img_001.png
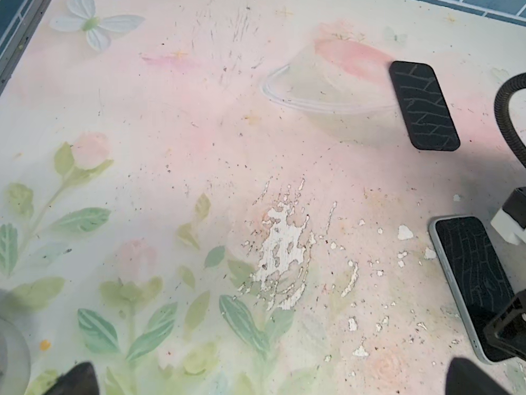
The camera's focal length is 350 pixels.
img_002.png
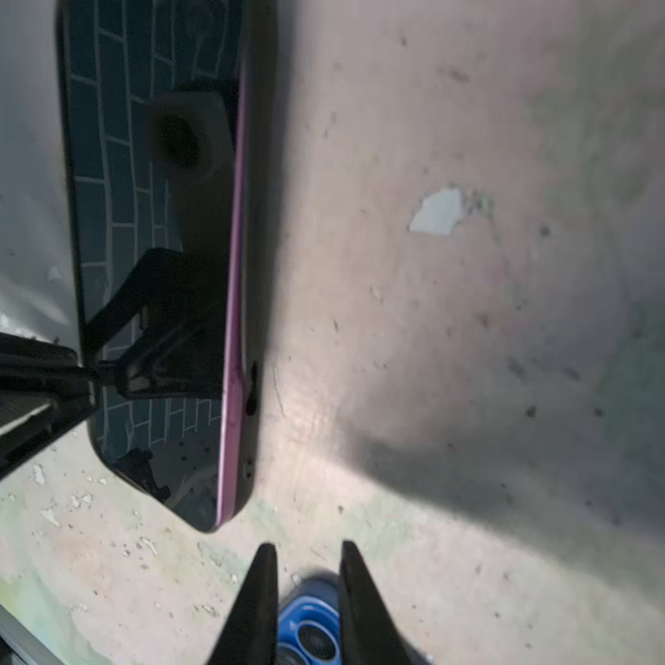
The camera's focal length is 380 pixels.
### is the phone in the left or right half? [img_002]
Left

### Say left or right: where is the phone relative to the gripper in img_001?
Right

